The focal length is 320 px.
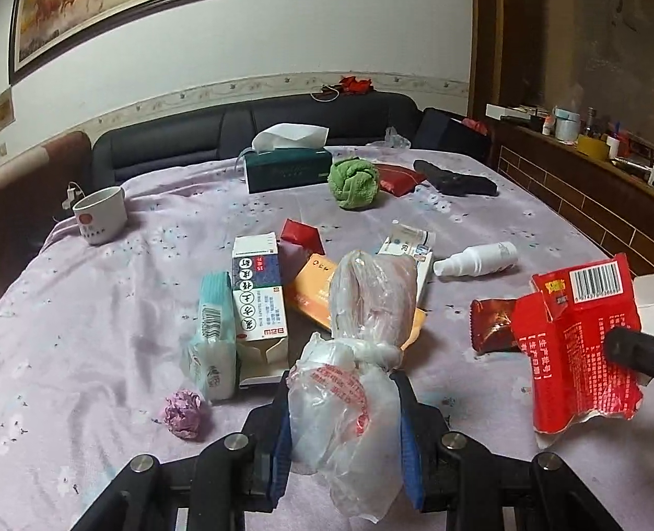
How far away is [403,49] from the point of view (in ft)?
4.729

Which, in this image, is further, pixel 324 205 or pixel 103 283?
pixel 324 205

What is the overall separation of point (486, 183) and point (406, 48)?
142.9 cm

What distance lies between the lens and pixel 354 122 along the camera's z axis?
4.671 ft

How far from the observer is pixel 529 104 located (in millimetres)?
1100

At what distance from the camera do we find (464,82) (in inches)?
60.32

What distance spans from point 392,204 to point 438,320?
0.796 feet

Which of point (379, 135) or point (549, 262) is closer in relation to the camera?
point (549, 262)

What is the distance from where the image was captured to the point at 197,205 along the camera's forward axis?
469mm

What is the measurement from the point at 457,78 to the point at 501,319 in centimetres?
184.3

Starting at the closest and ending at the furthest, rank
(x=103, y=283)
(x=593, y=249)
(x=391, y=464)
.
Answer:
(x=391, y=464)
(x=103, y=283)
(x=593, y=249)

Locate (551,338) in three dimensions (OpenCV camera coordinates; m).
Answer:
(0.100, 0.030, 0.115)

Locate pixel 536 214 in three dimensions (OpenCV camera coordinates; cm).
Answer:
(33.2, -9.0, 43.2)

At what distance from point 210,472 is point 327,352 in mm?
53

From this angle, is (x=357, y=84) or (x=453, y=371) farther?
(x=357, y=84)

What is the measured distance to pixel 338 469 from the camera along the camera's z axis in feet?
0.259

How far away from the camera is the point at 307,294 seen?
236 millimetres

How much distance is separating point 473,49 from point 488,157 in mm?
621

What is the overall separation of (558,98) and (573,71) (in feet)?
0.532

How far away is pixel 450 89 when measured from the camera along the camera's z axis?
1.556 m

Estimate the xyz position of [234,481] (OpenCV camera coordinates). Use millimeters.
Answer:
(-23, 50, 61)

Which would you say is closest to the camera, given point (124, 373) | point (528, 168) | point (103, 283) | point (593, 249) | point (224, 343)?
point (224, 343)

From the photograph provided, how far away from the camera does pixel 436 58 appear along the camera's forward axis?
4.807ft
